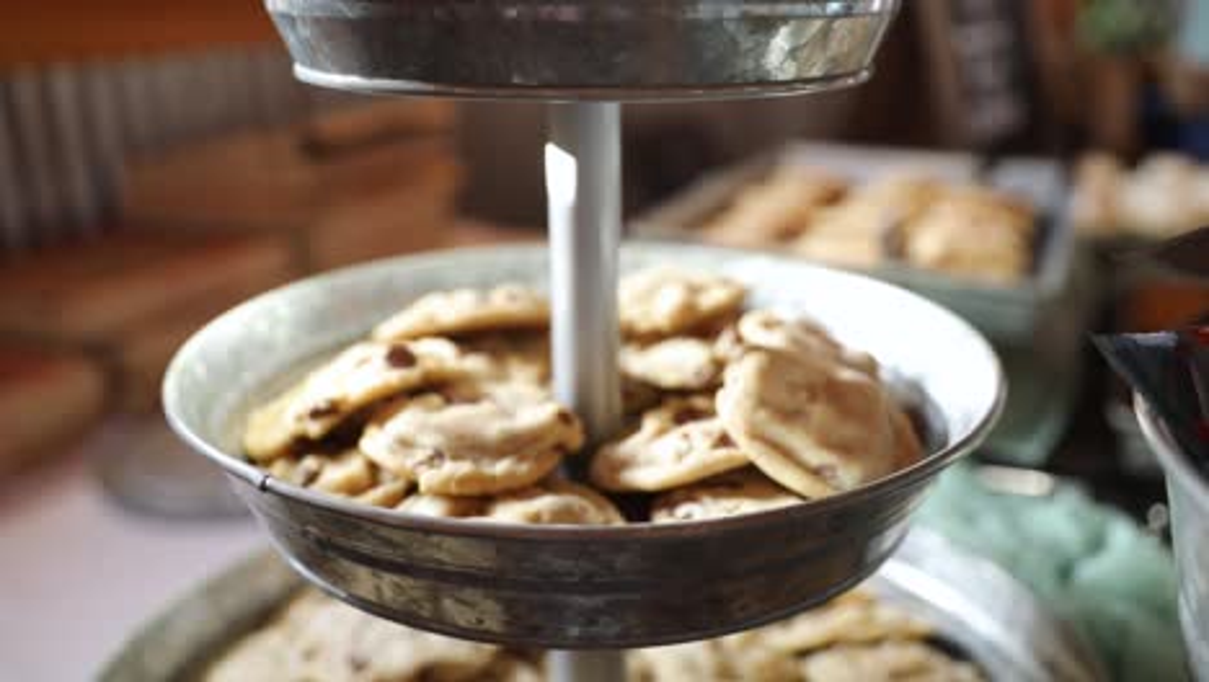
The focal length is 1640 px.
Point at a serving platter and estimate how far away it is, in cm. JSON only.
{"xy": [585, 561], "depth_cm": 52.7}
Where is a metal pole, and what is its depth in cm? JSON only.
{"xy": [585, 259], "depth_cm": 62.1}
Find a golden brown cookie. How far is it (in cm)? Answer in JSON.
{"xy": [347, 391], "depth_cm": 62.0}
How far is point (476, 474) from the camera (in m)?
0.58
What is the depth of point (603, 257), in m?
0.62
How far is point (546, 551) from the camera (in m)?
0.52
